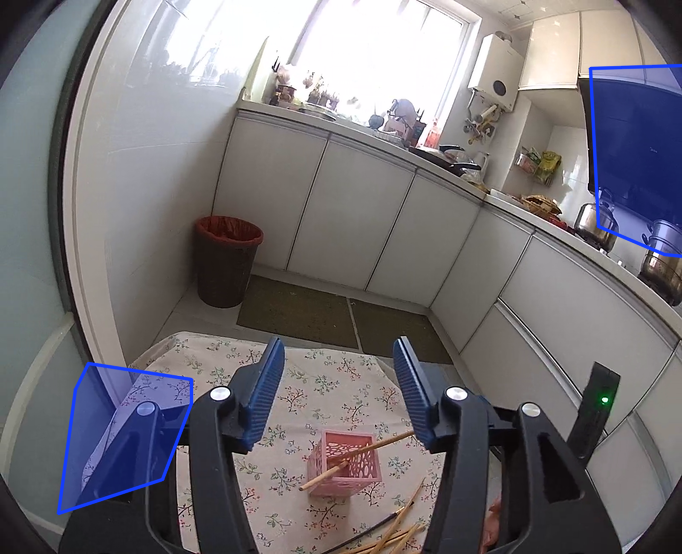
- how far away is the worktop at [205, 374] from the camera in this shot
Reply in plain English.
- In this image, the depth of the worktop at [205, 374] is roughly 0.408 m.
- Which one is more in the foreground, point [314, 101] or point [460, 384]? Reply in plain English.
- Looking at point [314, 101] and point [460, 384], the camera sits closer to point [460, 384].
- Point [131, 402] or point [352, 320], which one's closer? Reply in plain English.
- Between point [352, 320] and point [131, 402], the one more in the foreground is point [131, 402].
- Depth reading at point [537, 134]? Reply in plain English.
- Looking through the camera, point [537, 134] is about 1.156 m away.
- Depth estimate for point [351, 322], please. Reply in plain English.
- Measured from the camera, point [351, 322] is 1.183 m away.
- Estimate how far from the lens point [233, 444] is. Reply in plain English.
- The distance between the camera and point [233, 444] comes out to 0.060 m.
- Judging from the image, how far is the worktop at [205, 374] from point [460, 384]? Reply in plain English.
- The straight-line distance between the worktop at [205, 374] and point [460, 384] is 1.039 m.
